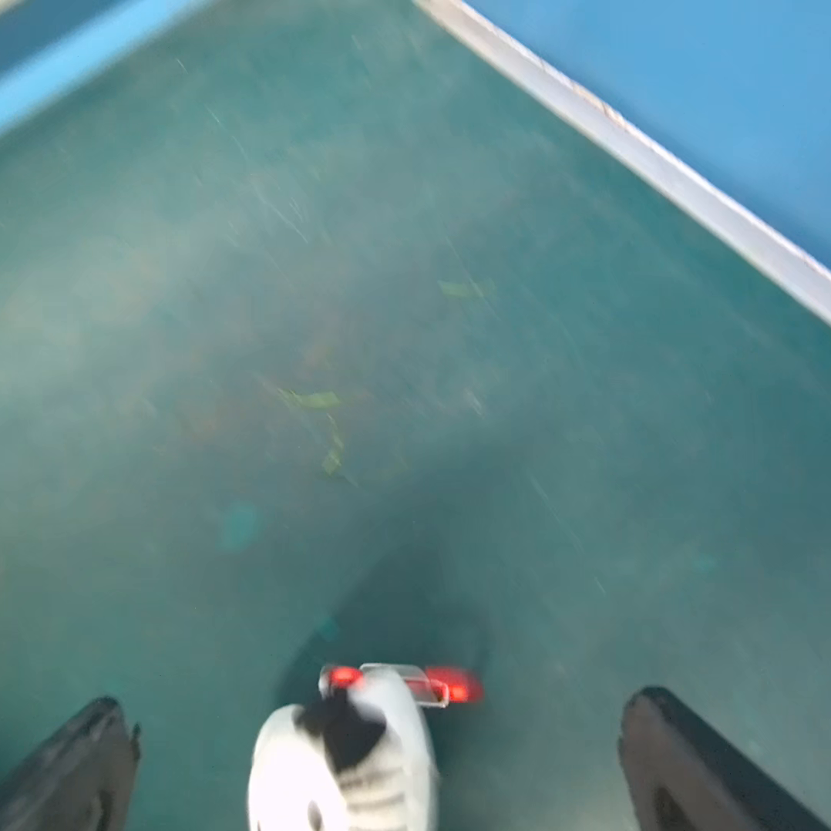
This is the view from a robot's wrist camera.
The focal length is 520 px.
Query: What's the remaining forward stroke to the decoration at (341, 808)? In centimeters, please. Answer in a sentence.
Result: Projected onto the approach axis, the distance from the fingertips to the decoration at (341, 808) comes to 2.6 centimeters.
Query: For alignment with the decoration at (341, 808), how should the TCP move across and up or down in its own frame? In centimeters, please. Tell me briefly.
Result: Shift 0.8 centimeters left and 6.9 centimeters down.
